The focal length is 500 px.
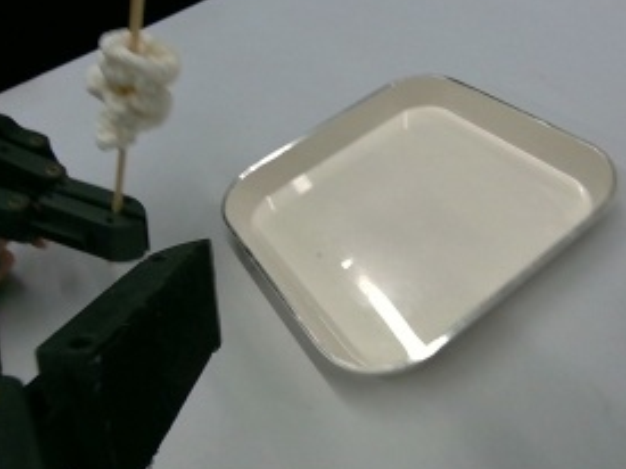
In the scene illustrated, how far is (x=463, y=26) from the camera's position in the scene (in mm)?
348

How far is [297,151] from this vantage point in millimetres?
279

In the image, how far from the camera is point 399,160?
267 mm

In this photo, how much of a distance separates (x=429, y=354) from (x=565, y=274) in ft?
0.23

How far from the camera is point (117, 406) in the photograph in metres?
0.07

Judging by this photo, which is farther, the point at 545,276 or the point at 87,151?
the point at 87,151

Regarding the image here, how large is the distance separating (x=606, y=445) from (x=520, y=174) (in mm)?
129

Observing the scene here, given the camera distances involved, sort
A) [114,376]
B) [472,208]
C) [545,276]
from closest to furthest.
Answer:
[114,376]
[545,276]
[472,208]

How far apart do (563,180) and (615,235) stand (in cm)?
3.7

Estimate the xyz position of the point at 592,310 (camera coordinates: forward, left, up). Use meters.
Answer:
(0.177, -0.107, -0.029)

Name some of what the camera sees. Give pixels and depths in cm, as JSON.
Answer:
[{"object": "tray", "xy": [240, 199], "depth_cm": 26.9}]

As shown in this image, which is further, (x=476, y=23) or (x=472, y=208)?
(x=476, y=23)

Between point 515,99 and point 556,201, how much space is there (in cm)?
9.0

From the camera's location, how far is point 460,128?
0.879 feet

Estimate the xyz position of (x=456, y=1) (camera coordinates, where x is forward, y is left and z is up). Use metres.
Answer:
(0.376, -0.113, 0.185)

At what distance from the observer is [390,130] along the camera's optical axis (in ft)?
0.94

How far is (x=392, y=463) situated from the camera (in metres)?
0.17

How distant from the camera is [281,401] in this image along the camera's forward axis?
7.73 inches
